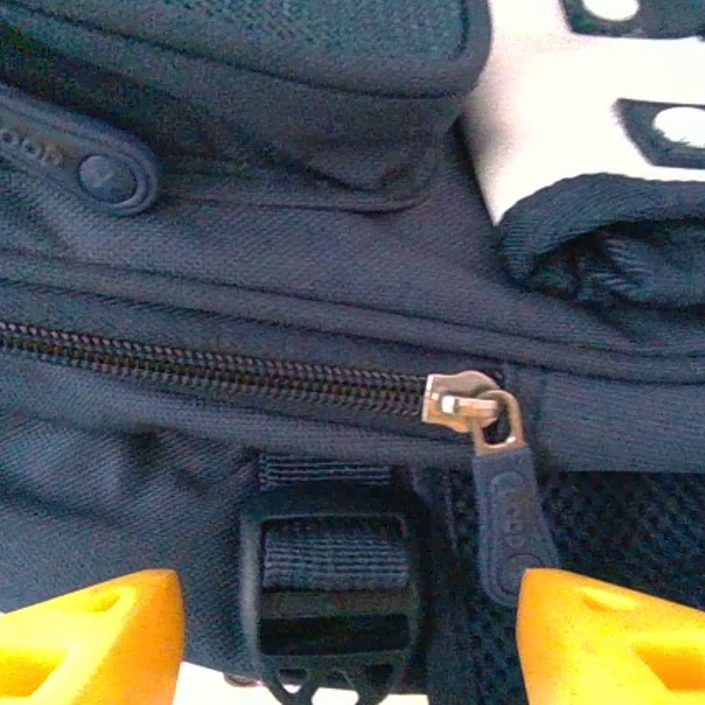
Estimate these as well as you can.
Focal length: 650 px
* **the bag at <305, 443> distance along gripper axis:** 32 mm
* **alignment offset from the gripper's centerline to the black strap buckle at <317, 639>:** 6 mm left, then 24 mm down
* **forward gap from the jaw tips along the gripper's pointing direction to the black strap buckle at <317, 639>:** 14 mm
